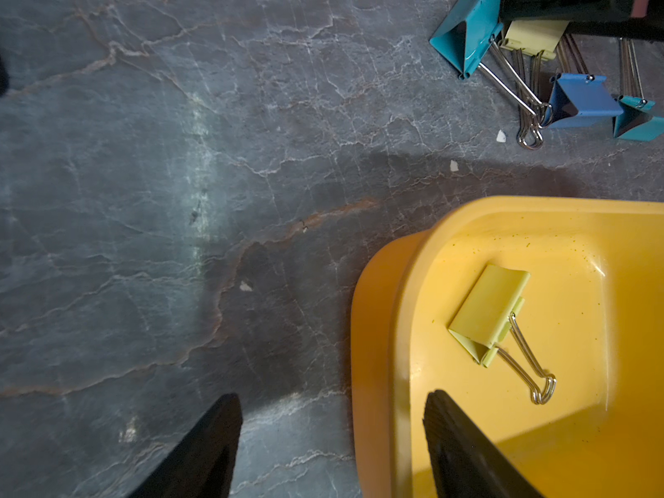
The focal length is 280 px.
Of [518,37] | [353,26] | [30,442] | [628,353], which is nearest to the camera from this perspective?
[30,442]

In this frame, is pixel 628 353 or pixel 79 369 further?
pixel 628 353

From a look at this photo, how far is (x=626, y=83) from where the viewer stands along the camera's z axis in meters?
0.249

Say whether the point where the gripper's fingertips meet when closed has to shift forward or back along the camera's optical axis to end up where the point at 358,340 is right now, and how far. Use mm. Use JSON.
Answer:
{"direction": "forward", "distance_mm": 35}

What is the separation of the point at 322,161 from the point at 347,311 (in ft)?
0.253

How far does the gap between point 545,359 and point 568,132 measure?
16.6cm

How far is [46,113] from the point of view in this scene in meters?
0.111

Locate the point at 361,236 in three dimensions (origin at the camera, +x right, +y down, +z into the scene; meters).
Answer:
(0.016, -0.007, 0.156)

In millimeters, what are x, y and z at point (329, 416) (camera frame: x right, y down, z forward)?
(-1, 81, 145)

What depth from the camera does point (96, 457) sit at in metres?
0.112

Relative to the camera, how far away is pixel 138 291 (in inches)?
4.71

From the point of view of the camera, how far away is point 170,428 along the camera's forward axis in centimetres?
12.1

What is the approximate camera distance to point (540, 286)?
0.198 metres

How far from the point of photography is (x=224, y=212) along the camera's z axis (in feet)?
0.434

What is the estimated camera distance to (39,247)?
109 millimetres

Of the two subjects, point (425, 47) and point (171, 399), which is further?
point (425, 47)

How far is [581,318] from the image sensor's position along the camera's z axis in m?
0.212

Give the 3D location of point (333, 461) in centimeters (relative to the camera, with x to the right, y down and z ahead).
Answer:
(0.1, 10.3, 14.5)

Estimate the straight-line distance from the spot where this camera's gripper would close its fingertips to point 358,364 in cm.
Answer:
3.7

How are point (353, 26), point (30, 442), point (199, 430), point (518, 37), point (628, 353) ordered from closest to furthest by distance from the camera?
1. point (199, 430)
2. point (30, 442)
3. point (353, 26)
4. point (518, 37)
5. point (628, 353)

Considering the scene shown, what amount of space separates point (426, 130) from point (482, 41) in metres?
0.070

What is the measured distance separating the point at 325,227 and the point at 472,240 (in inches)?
3.82

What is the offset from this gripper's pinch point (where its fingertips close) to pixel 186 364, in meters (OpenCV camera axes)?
(-0.065, -0.002, 0.029)

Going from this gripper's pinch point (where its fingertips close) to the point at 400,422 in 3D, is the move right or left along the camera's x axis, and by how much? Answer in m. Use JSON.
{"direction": "right", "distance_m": 0.020}

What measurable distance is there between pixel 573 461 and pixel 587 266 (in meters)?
0.130

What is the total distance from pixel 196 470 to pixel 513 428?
20.5 cm

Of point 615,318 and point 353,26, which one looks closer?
point 353,26
